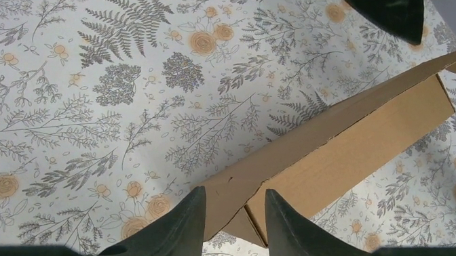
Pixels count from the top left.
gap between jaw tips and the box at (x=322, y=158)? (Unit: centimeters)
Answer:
12.0 centimeters
